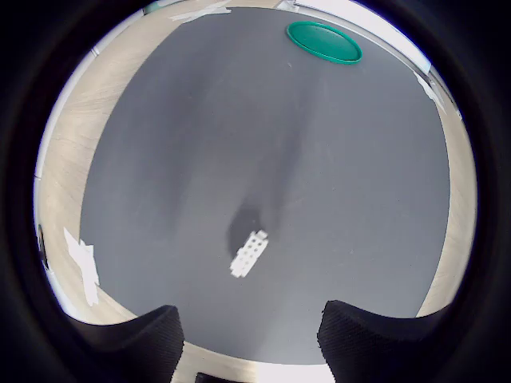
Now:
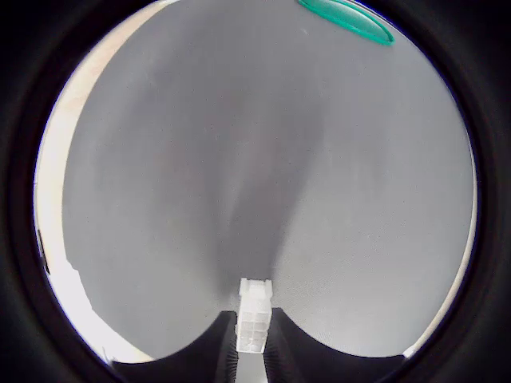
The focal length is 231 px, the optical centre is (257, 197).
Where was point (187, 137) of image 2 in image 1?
[213, 130]
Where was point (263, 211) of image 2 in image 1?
[262, 171]
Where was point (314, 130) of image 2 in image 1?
[290, 125]
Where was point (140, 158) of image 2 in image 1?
[178, 142]
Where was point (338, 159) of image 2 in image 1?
[306, 142]
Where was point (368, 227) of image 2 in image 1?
[331, 183]
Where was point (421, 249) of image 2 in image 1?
[382, 204]
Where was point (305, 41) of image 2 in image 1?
[287, 70]
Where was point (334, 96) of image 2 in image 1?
[304, 105]
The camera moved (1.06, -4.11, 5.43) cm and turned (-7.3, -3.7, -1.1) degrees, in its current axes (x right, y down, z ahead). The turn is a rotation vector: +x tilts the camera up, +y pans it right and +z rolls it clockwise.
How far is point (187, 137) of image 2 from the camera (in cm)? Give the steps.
Match in image 1: (213, 130)
Lens distortion: too large to triangulate
Depth by eye ≈ 9.2 cm
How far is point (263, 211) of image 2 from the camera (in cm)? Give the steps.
Match in image 1: (262, 171)
Lens distortion: small
Corrected for the turn = (262, 171) rotated by (7.3, 3.7, 1.1) degrees = (278, 141)
Disparity in y = 141 - 211 = -70 px
Pixels from centre = 141 - 197 = -56 px
Depth = (focal length · move down - pixels from centre · move ahead) / disparity = (231 · (-4.11) - (-56) · 5.43) / (-70) = (-949.41 - (-304.08)) / (-70) = -645.33 / (-70) = 9.2 cm
